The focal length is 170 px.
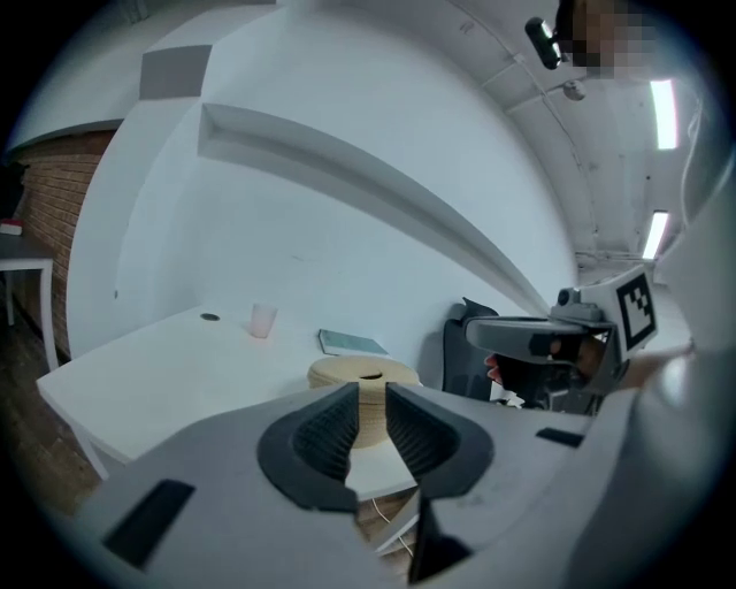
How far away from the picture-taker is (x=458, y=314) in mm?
1025

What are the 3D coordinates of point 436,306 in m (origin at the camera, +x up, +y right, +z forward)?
(-0.073, 0.374, 0.940)

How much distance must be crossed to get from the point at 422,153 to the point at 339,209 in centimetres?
45.0

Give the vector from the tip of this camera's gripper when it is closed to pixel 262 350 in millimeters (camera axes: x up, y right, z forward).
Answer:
(-105, -307, 317)

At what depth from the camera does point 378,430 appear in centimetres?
22.8

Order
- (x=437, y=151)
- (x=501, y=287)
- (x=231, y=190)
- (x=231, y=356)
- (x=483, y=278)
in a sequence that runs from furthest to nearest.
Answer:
(x=501, y=287)
(x=483, y=278)
(x=437, y=151)
(x=231, y=190)
(x=231, y=356)

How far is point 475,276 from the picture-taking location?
106.1cm

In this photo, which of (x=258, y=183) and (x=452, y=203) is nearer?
(x=258, y=183)

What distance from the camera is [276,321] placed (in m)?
0.631

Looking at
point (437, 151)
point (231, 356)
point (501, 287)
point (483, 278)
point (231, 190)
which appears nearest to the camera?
point (231, 356)

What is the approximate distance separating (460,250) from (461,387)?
79.6cm

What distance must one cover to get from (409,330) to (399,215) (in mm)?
584

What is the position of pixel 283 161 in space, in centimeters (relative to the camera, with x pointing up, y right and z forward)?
(53.9, -35.2, 56.2)

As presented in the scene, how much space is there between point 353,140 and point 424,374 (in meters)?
1.211

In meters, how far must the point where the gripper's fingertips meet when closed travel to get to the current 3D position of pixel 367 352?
0.535

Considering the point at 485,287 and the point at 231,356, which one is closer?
the point at 231,356

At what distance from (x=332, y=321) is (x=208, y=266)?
54.2cm

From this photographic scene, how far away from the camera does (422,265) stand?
872mm

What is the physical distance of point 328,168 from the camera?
636 millimetres

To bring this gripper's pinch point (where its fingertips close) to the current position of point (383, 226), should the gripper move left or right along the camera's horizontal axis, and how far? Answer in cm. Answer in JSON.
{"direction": "right", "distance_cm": 5.4}

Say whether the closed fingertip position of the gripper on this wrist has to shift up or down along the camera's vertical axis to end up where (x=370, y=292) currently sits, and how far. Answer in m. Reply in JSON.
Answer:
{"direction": "up", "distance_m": 0.057}

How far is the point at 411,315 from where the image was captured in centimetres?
87.5

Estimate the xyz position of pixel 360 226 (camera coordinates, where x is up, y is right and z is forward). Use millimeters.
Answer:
(294, -41, 723)

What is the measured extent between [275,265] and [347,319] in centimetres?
37.1

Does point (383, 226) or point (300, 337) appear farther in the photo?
point (383, 226)

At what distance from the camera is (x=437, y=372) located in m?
1.016

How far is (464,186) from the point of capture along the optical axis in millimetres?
738
